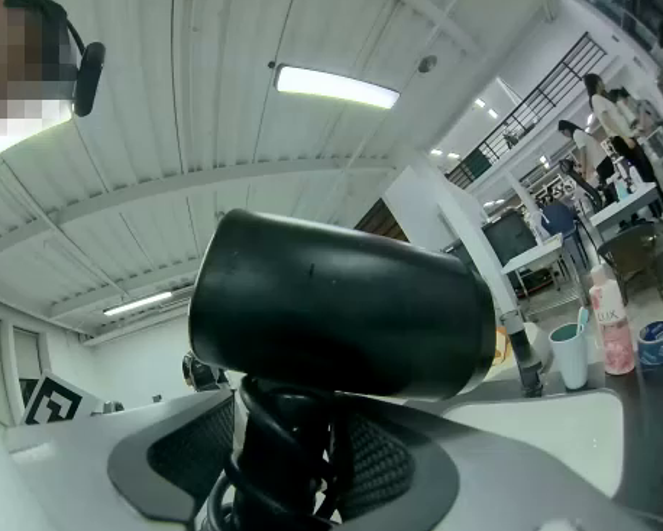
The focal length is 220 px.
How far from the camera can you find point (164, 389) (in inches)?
118.88

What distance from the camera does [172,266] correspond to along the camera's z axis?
9.310 feet

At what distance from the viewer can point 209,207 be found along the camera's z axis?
2.307 metres

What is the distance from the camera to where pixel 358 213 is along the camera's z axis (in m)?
4.056

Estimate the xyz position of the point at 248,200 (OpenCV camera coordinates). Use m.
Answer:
(-1.028, -0.849, 2.596)

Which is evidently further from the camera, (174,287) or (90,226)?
(174,287)

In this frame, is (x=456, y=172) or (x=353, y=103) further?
(x=456, y=172)

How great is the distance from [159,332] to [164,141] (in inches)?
148.74

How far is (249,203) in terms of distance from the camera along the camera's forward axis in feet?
8.679

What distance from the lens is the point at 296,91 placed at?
1.350 meters

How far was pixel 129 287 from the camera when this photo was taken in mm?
2420

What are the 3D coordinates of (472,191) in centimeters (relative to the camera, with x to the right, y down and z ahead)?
(475.3, -248.0, 686.2)

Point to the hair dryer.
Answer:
[339, 304]

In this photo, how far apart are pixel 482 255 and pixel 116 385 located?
6453 millimetres

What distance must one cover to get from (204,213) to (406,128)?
9.369ft

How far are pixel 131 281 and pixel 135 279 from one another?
0.247 ft

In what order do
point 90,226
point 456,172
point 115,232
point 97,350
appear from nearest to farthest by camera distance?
point 90,226, point 115,232, point 97,350, point 456,172

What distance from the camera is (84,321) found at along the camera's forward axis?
7.911 feet
